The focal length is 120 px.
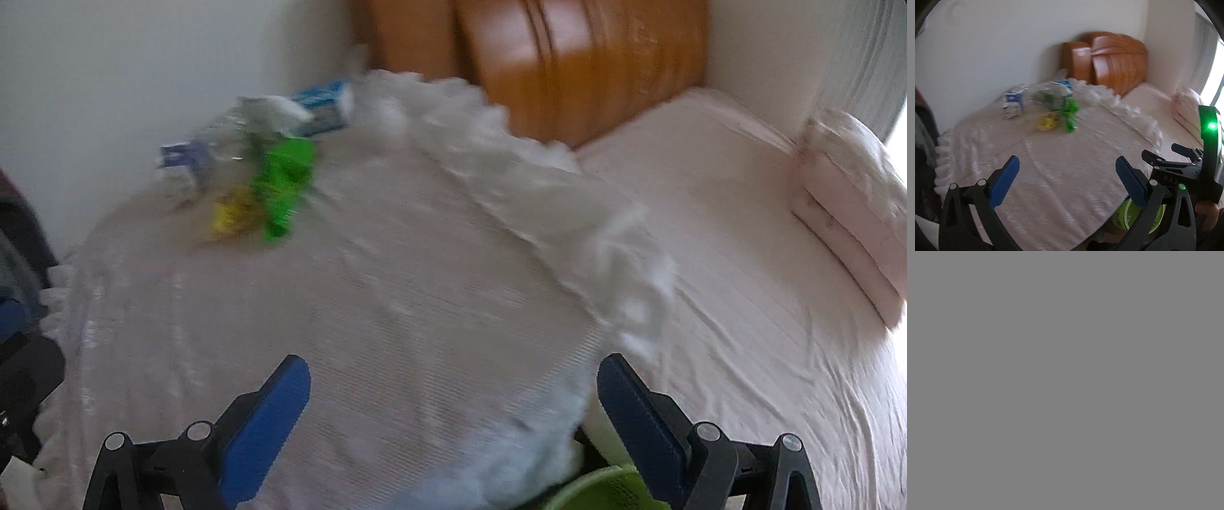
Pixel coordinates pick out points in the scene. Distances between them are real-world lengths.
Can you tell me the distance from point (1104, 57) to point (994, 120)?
0.697 m

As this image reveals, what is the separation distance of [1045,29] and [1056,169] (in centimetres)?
59.0

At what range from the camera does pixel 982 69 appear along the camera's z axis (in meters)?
0.358

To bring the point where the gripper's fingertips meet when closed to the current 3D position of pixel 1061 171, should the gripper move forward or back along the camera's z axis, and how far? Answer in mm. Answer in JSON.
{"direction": "forward", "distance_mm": 133}

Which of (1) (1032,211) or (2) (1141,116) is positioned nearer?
(1) (1032,211)

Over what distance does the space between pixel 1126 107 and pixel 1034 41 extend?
1.618 ft

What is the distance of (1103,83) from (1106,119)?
1.333ft

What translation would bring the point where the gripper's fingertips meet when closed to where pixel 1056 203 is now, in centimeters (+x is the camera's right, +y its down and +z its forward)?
(-2.2, 12.8, 8.2)

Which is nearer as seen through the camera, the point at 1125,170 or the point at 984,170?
the point at 1125,170

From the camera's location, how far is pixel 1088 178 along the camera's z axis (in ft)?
0.823

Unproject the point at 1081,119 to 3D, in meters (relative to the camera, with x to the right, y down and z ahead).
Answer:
(0.045, -0.020, 0.378)

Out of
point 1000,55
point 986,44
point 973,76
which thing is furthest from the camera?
point 1000,55

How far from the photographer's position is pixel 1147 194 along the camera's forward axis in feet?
0.190

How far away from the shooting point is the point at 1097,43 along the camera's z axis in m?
0.556

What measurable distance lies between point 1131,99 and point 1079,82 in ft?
2.535

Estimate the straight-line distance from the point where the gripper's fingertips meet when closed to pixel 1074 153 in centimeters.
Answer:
17.0

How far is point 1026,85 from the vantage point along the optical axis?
1.797ft

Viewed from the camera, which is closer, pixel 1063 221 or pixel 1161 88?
pixel 1063 221

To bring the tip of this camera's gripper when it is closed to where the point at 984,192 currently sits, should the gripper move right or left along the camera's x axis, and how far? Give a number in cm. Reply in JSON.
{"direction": "left", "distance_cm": 5.6}

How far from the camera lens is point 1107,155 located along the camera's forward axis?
0.290 m

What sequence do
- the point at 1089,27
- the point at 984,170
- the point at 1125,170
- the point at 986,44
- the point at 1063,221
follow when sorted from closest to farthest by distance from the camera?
the point at 1125,170 < the point at 1063,221 < the point at 984,170 < the point at 986,44 < the point at 1089,27

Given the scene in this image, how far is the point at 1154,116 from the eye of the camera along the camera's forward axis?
893 millimetres

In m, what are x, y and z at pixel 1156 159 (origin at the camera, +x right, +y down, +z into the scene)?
(0.130, 0.049, 0.132)

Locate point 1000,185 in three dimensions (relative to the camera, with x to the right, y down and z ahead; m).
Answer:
(-0.050, 0.044, 0.071)

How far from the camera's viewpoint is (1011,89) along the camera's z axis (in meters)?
0.489

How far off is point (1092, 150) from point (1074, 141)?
0.182ft

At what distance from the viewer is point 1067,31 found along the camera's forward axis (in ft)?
1.631
